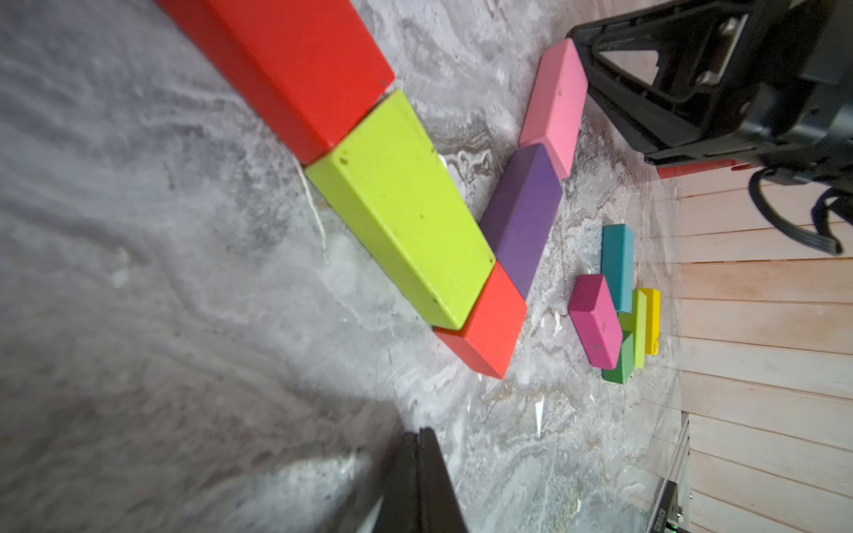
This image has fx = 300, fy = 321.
Input: Length of the straight line joining the pink brick at (591, 302) and the teal block at (617, 236)?
Output: 7 cm.
Input: For my depth test, please say which of the pink brick at (591, 302) and the teal block at (617, 236) is the farther object.
Output: The teal block.
Input: Can you estimate how long the pink brick at (591, 302) is?
Output: 6 cm.
